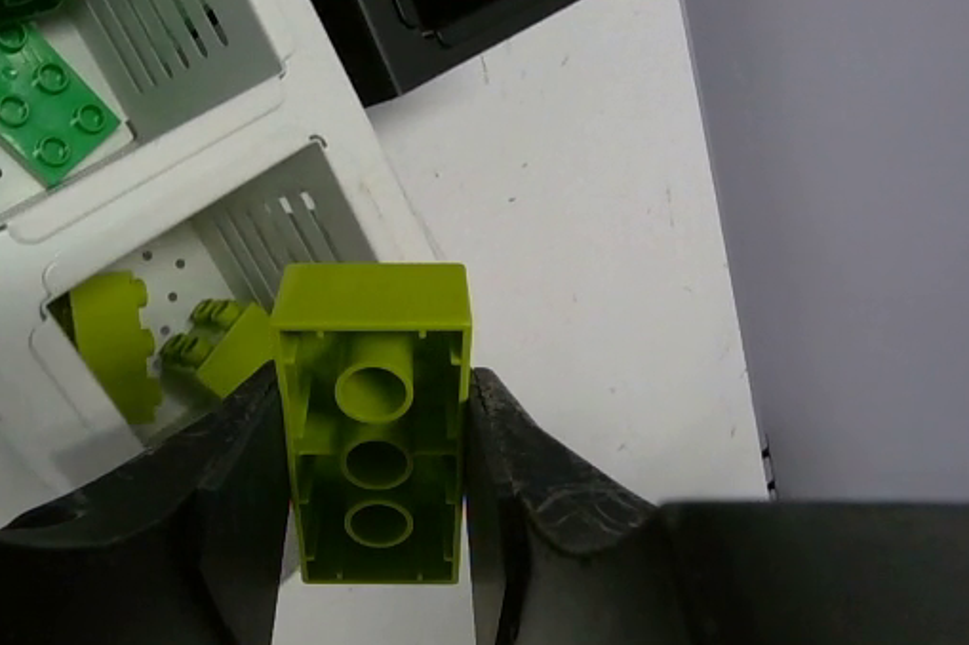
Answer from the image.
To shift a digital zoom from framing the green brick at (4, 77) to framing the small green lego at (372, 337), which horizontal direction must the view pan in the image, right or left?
right
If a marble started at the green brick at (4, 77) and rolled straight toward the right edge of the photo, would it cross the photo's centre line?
yes
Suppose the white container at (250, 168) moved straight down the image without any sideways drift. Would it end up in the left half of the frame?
yes
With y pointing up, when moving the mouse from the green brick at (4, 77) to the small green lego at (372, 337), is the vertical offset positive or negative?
negative
